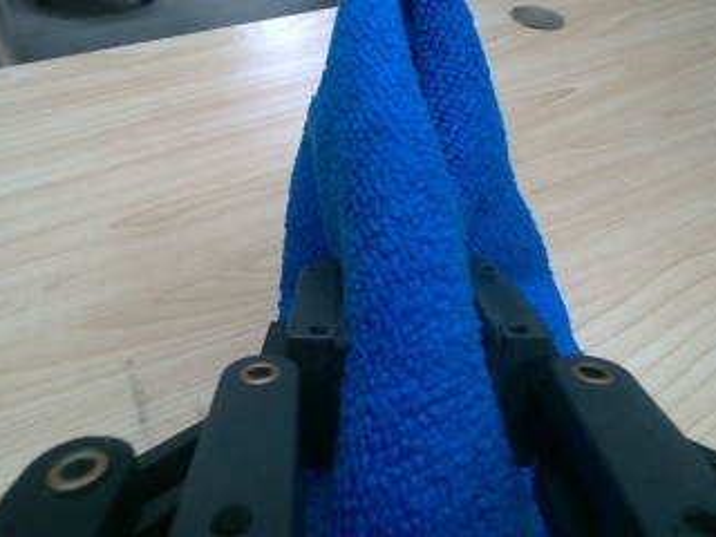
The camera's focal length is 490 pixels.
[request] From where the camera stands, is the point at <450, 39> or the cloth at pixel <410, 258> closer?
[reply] the cloth at pixel <410, 258>
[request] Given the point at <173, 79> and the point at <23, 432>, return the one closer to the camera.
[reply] the point at <23, 432>
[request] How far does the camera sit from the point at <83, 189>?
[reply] approx. 25.6 cm
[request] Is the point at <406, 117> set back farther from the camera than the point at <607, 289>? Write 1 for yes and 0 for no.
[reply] 0
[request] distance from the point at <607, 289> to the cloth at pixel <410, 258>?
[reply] approx. 19.7 cm
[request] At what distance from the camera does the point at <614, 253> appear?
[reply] approx. 25.6 cm
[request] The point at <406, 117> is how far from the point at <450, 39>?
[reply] approx. 3.7 cm
